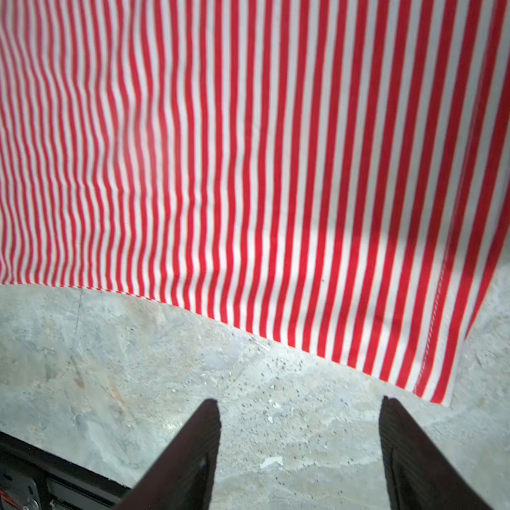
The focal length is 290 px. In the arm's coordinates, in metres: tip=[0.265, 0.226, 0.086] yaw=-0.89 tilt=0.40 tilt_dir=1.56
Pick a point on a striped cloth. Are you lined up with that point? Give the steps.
Striped cloth: at (260, 163)
Where the gripper would land: (336, 312)
Error right in the picture ≈ -0.045 m
Error up in the picture ≈ 0.080 m
Picture right, in the arm's axes = (cos(yaw), sin(yaw)) = (cos(-0.89), sin(-0.89)) = (0.629, -0.777)
Picture up, in the arm's axes = (-sin(yaw), cos(yaw)) = (0.777, 0.629)
Move = error right × picture right + error up × picture up = -0.045 × (0.629, -0.777) + 0.080 × (0.777, 0.629) = (0.034, 0.085) m
Target = tip + move = (0.265, 0.226) + (0.034, 0.085) = (0.299, 0.311) m
Length of the move = √(0.034² + 0.085²) = 0.092 m
Lined up (within 0.02 m)? 0.092 ≥ 0.02, so no
